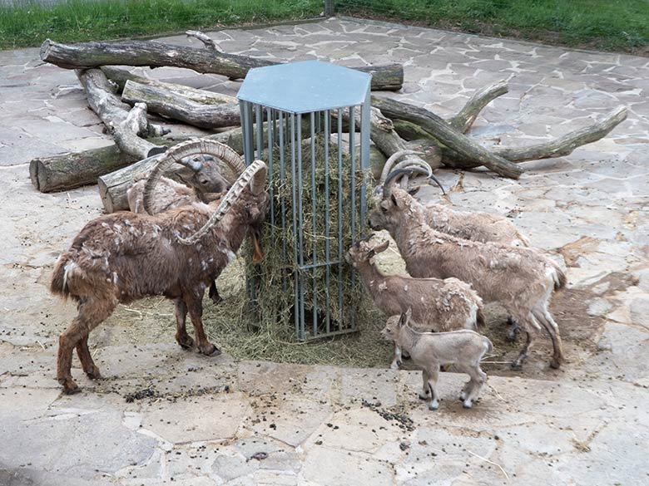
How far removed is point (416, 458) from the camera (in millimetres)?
5258

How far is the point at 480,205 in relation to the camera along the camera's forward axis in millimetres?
10008

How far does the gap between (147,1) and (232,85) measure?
13.5 ft

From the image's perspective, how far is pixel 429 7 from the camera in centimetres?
1812

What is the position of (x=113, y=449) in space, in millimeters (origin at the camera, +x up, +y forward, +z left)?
(-1317, 5289, 1341)

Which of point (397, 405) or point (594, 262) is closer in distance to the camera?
point (397, 405)

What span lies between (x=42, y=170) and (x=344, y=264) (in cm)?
469

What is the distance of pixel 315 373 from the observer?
20.9ft

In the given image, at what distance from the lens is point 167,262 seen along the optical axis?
643 centimetres

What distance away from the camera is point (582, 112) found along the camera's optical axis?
12977 mm

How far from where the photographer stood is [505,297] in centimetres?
679

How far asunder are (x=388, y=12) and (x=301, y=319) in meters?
12.9

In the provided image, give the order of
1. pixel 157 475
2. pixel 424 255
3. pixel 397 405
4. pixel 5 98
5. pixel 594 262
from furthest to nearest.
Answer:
pixel 5 98
pixel 594 262
pixel 424 255
pixel 397 405
pixel 157 475

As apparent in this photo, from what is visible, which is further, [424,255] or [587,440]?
[424,255]

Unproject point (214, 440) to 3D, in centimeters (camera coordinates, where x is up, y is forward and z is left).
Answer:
(-129, 544, 72)

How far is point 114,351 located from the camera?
6.81m

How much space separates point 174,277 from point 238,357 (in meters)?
0.91

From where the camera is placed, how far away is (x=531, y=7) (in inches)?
685

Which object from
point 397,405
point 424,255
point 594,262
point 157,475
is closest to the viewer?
point 157,475

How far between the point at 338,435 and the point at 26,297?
368cm

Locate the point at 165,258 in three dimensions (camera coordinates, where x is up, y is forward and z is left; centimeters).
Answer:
(-12, 641, 123)

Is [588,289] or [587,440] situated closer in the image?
[587,440]

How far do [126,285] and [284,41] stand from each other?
11240mm
